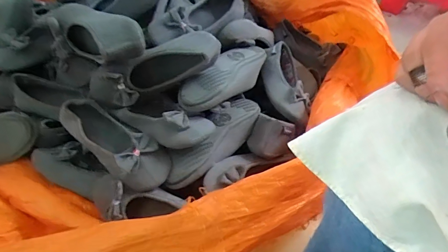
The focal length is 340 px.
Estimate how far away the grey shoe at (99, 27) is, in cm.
62.2
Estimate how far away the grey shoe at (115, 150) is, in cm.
62.8
